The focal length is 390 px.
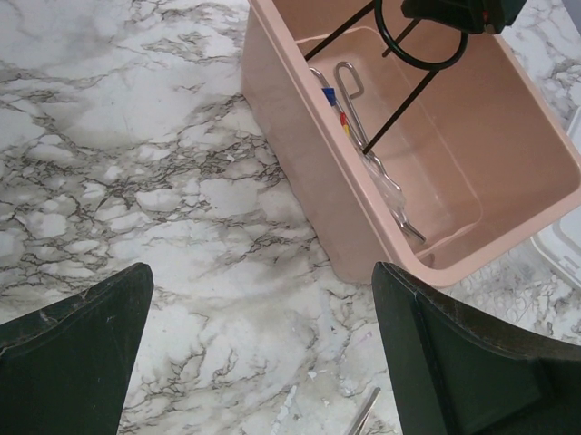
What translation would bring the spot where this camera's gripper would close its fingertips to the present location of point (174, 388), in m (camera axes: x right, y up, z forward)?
(-0.085, -0.120, 0.170)

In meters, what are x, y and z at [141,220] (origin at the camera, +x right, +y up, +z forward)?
(-0.135, -0.003, 0.352)

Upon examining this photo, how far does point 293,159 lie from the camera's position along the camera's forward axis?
36.1cm

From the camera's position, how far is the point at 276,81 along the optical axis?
32.2 centimetres

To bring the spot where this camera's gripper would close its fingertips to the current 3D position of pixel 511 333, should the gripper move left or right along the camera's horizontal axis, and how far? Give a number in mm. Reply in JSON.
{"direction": "right", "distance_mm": 55}

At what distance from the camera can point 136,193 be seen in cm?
35.9

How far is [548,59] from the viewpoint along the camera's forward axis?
61.8 cm

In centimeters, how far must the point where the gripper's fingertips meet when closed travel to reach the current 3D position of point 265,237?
23.5

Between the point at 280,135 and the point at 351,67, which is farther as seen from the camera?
the point at 351,67

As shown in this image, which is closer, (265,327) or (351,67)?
(265,327)

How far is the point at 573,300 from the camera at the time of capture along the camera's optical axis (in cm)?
47.8

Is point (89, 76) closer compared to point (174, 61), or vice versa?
point (89, 76)

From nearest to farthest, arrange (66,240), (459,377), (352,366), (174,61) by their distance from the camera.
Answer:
(459,377)
(66,240)
(352,366)
(174,61)

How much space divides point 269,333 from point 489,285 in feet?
0.847

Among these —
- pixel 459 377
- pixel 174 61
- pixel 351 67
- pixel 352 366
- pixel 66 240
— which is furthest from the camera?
pixel 351 67

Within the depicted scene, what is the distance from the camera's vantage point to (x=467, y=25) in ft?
0.968

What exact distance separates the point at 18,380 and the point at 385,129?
376mm

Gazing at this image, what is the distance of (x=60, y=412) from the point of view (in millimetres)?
83

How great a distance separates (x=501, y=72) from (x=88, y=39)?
40.0 centimetres

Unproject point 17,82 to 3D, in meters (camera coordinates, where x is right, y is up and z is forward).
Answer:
(-0.253, 0.126, 0.357)

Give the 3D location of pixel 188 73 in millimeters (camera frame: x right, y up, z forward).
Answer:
(-108, 152, 415)

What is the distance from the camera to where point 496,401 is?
6.8 centimetres

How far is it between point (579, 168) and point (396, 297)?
0.305 meters

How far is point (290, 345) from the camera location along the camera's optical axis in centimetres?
35.8

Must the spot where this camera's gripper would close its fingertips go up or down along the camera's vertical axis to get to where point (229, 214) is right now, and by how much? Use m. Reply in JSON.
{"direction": "up", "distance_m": 0.023}

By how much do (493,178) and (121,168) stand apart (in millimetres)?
364

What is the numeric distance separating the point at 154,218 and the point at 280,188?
0.419ft
